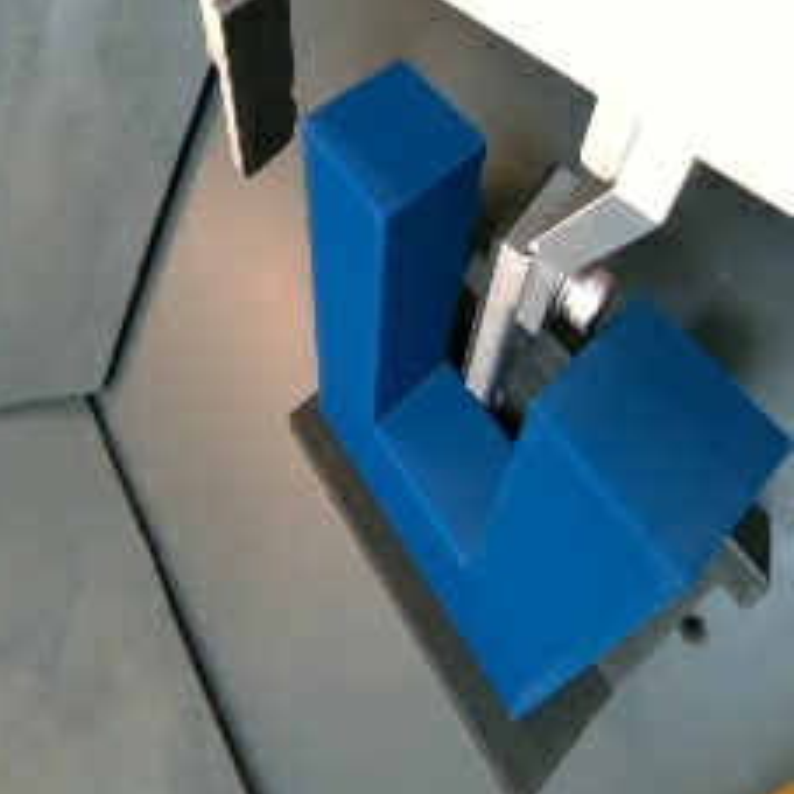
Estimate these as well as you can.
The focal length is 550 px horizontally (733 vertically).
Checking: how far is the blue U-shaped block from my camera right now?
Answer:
Approximately 0.086 metres.
